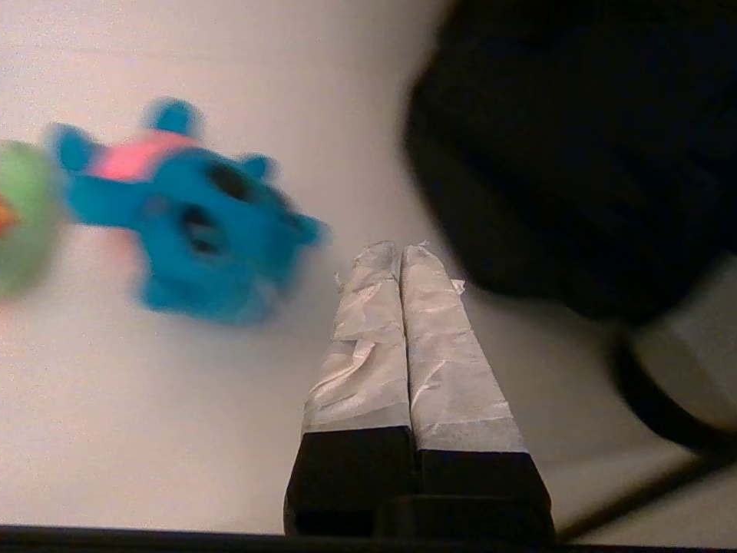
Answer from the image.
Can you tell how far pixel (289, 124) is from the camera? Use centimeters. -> About 50.1 centimeters from the camera.
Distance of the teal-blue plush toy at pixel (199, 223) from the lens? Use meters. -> Its depth is about 0.273 meters.
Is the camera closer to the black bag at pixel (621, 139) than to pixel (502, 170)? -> Yes
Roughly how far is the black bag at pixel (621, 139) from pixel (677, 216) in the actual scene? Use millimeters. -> ~65 millimeters
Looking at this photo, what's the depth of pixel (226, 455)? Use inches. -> 10.6 inches.
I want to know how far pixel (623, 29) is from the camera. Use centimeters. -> 35.6 centimeters from the camera.
